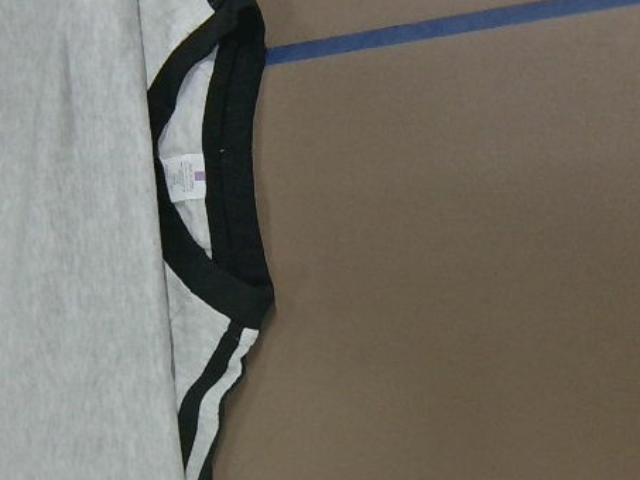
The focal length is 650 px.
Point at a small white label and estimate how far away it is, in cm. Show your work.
Pixel: (185, 174)
Endpoints: (182, 156), (187, 199)
Apparent span = sqrt((187 - 182)**2 + (199 - 156)**2) = 43 px
Physical span ~ 2.5 cm
Depth = focal length * physical span / apparent span = 650 * 2.5 / 43 = 37.8 cm
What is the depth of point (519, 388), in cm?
31.0
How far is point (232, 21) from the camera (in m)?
0.359
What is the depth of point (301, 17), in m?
0.358
